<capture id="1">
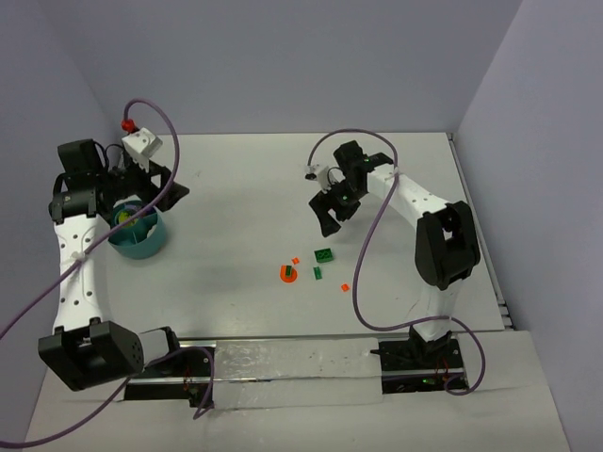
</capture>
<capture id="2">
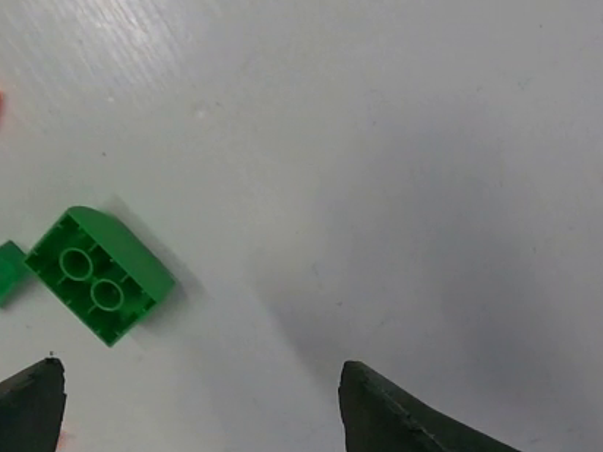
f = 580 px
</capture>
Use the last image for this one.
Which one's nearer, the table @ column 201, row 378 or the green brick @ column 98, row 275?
the green brick

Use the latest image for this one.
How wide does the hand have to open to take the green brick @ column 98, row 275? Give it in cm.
4.6 centimeters

